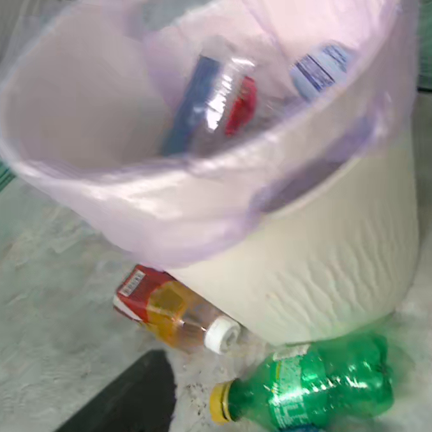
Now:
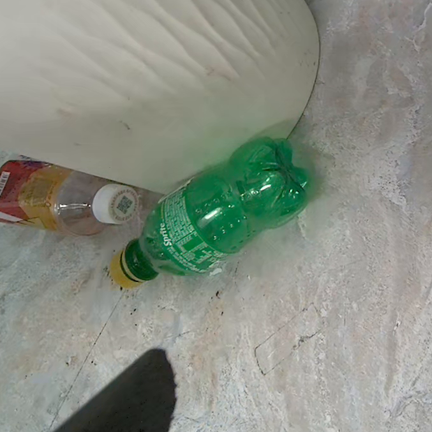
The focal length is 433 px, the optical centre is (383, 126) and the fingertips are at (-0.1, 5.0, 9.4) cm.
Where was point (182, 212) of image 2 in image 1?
[297, 380]
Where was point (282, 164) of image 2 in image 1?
[383, 364]
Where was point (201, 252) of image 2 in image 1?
[298, 420]
